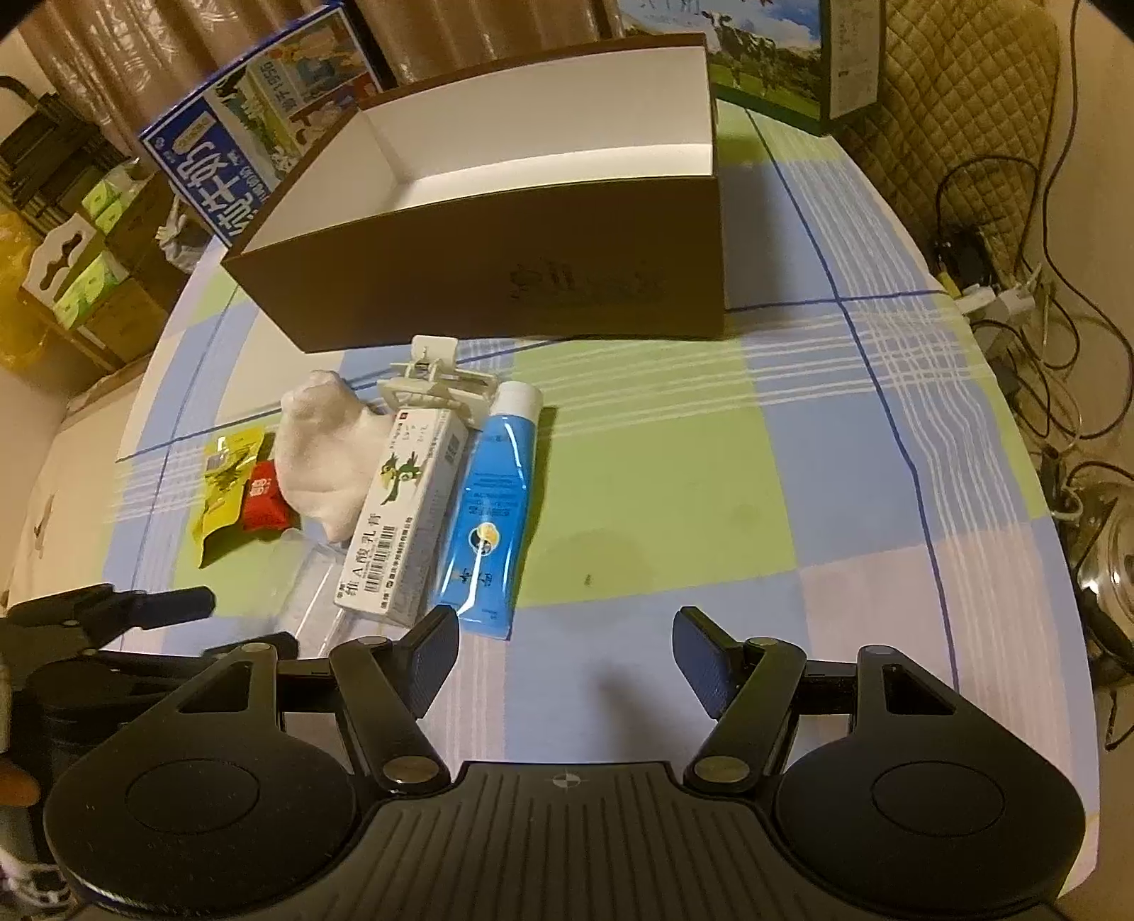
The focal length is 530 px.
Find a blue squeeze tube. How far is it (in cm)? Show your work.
Position in the image: (490, 511)
Endpoints: (468, 630), (509, 381)
Apparent size = sqrt((509 - 468)**2 + (630 - 381)**2) = 252 px
Real size ~ 14.0 cm
Depth = focal length * real size / apparent size = 530 * 14.0 / 252 = 29.4 cm
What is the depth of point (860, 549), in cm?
23.5
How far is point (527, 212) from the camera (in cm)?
24.3
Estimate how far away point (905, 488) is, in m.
0.240
